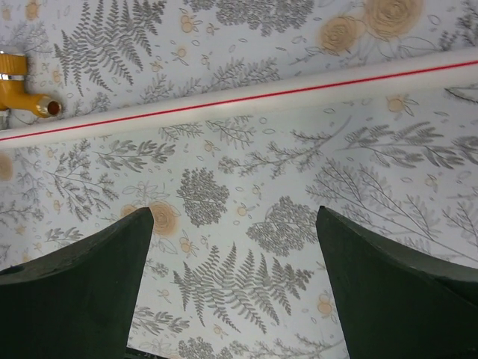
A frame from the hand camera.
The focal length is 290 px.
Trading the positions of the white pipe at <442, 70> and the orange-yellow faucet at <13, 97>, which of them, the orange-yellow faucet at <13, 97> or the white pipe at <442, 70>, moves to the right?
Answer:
The orange-yellow faucet.
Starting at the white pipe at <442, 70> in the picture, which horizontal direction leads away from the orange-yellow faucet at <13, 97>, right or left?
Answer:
Right.
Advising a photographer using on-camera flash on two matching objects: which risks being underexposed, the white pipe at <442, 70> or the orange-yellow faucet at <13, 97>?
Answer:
The orange-yellow faucet.
